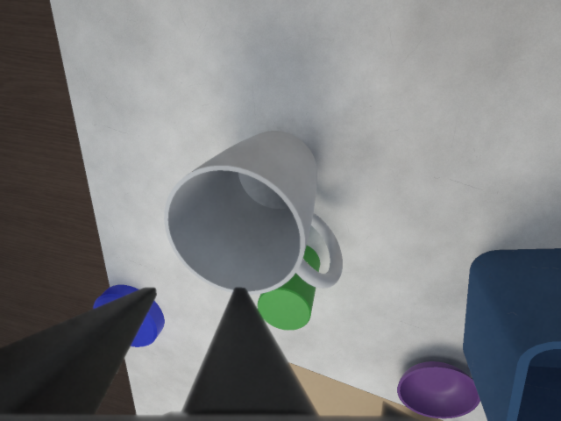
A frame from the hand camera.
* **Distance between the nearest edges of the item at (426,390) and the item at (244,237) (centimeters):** 17.0
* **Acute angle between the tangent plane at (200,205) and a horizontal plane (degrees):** 88
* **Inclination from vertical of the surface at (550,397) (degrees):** 0
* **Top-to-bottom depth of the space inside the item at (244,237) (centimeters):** 11.0
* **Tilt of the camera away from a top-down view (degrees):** 29
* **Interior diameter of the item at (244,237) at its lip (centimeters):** 8.2
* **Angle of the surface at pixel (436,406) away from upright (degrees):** 35
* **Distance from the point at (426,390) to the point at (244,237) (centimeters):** 28.7
